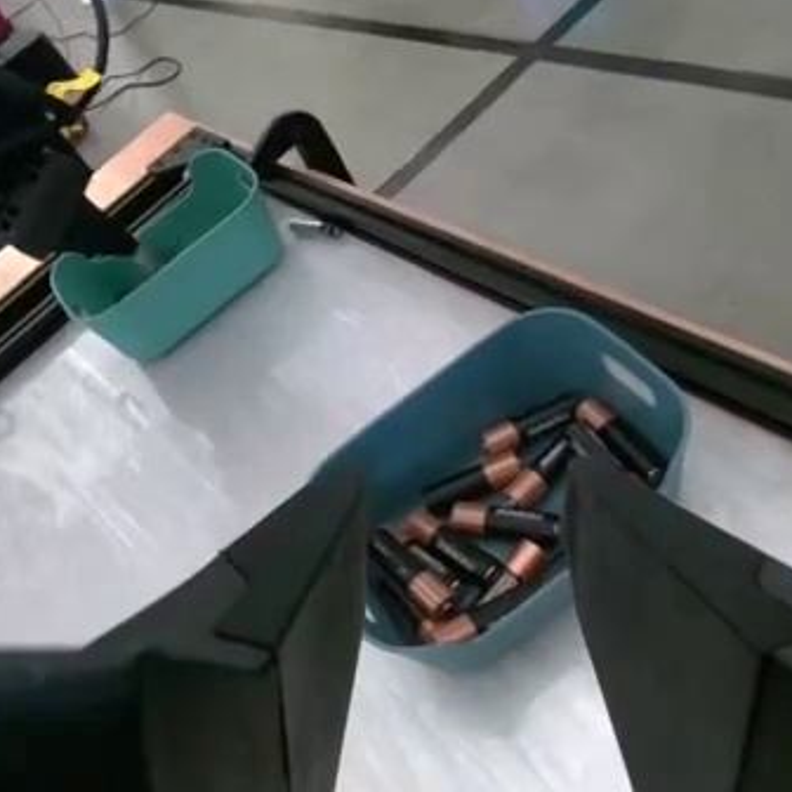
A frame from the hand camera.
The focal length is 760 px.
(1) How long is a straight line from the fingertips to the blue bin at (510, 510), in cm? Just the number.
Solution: 23.6
